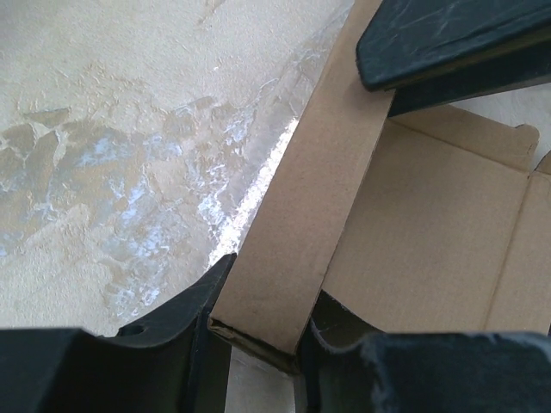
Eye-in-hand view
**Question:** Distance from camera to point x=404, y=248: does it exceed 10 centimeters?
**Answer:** Yes.

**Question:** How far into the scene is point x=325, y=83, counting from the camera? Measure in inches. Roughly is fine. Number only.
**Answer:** 4

